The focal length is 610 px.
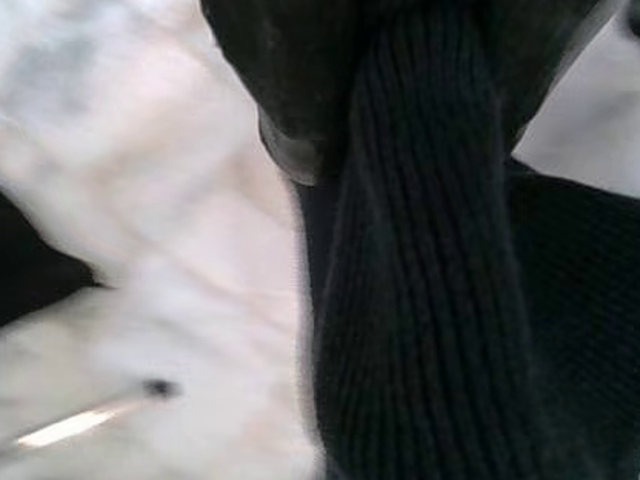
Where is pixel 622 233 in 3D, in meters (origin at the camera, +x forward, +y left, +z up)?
(0.075, -0.037, 0.001)

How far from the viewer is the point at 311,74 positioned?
0.203 ft

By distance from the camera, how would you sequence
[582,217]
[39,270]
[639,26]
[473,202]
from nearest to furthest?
[473,202] → [582,217] → [639,26] → [39,270]

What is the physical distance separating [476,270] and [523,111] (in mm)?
25

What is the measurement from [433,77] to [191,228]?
2.839ft

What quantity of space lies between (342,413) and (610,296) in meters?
0.036

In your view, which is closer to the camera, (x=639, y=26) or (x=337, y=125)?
(x=337, y=125)

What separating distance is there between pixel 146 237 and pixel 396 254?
2.953 feet

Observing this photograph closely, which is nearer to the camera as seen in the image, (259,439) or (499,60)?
(499,60)

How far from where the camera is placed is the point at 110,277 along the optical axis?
94.7 cm

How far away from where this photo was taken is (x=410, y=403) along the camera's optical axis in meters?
0.058

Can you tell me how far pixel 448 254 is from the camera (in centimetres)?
5.6

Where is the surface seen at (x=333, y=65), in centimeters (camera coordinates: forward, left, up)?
(6.2, -0.1, 1.8)

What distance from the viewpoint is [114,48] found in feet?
2.824

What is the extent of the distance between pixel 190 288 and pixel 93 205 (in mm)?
191

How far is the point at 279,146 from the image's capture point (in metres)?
0.075

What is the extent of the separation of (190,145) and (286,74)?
0.838 meters

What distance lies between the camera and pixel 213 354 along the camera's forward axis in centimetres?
93.9

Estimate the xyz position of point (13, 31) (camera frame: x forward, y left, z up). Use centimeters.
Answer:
(88.8, 44.2, 30.1)

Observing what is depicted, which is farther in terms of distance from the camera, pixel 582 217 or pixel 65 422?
pixel 65 422

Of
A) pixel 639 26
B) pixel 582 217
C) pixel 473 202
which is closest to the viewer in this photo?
pixel 473 202

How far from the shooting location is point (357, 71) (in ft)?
0.204

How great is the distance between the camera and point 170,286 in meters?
0.928
